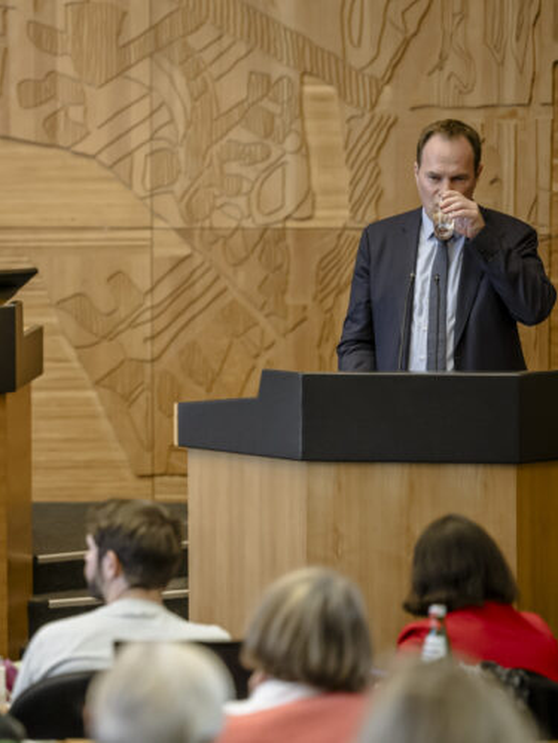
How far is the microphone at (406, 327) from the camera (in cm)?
909.4
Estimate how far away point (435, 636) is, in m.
5.887
